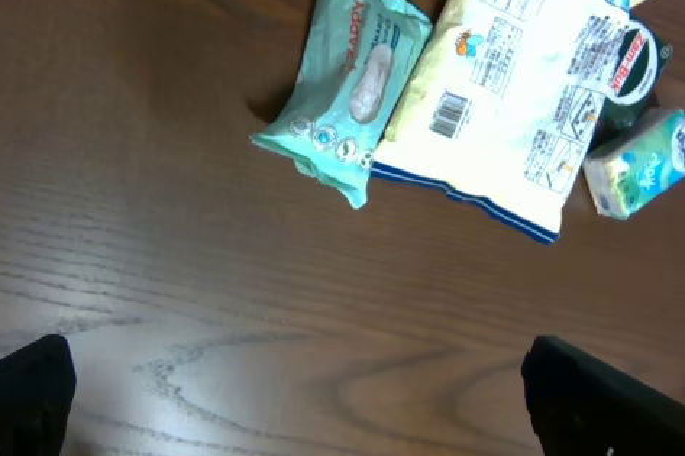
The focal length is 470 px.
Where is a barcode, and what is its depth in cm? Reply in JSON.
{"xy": [454, 103], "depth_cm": 26.8}
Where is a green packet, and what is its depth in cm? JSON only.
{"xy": [636, 165], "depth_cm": 31.6}
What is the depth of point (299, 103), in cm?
25.6
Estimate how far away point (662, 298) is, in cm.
38.8
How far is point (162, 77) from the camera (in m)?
0.261
